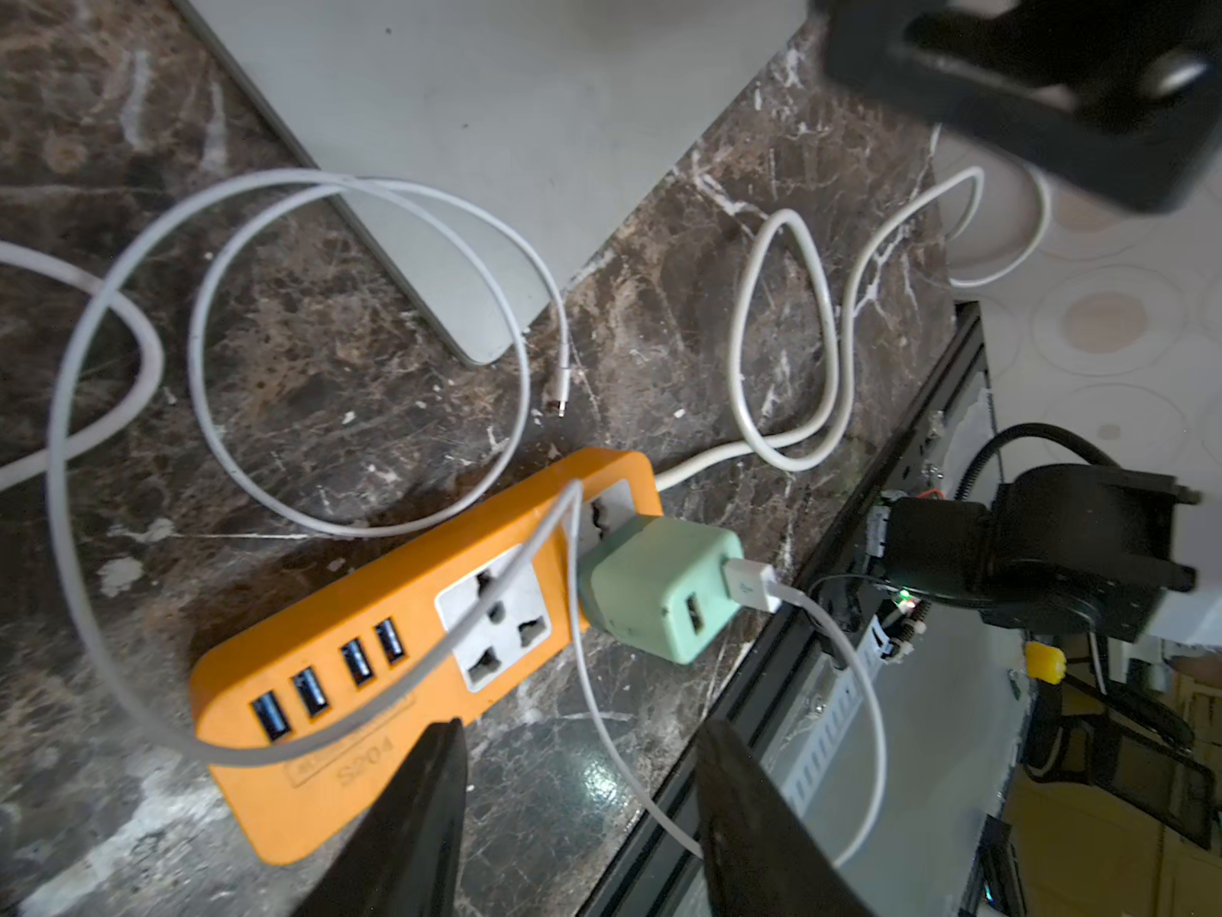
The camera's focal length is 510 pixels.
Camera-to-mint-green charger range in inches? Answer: The depth is 6.0 inches.
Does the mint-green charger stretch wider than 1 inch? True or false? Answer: True
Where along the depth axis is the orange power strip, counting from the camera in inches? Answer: Roughly 5.5 inches.
